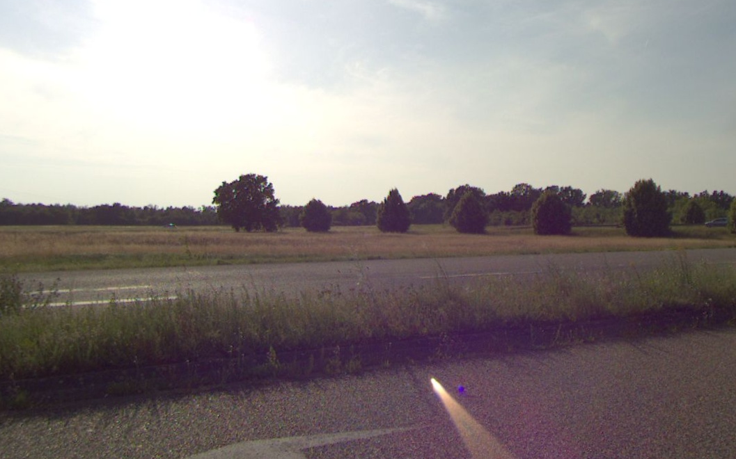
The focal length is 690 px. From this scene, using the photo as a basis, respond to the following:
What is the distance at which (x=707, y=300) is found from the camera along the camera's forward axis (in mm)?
9614

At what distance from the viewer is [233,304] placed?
678 centimetres

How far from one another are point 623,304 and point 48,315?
6637 mm

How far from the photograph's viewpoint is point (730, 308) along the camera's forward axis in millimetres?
9522

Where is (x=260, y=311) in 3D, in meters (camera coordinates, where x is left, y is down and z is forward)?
(1.06, 0.78, 6.79)

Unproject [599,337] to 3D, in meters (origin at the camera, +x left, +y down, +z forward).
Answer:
(-2.58, 1.16, 7.80)

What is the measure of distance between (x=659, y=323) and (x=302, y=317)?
473cm

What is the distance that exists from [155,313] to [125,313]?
0.25 m

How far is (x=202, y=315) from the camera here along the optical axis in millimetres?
6430

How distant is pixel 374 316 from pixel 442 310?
2.73 ft

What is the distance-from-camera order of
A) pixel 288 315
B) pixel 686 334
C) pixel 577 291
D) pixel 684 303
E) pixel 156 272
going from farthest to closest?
pixel 156 272 → pixel 684 303 → pixel 577 291 → pixel 686 334 → pixel 288 315

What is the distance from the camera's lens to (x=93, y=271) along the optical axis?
1305 cm

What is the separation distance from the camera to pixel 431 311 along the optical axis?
297 inches

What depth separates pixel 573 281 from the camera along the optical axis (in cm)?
898

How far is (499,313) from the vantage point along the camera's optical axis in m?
7.62

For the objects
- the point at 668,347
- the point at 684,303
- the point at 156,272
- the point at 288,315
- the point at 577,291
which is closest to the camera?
the point at 288,315

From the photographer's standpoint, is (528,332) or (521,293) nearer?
(528,332)

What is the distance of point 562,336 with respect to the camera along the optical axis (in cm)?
764

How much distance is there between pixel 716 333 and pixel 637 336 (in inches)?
43.1

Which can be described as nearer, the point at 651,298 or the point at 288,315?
the point at 288,315

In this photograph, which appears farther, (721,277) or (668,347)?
(721,277)

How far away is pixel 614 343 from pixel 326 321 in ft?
10.2

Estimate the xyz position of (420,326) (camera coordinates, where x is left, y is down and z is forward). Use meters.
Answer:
(-0.54, 0.96, 7.15)
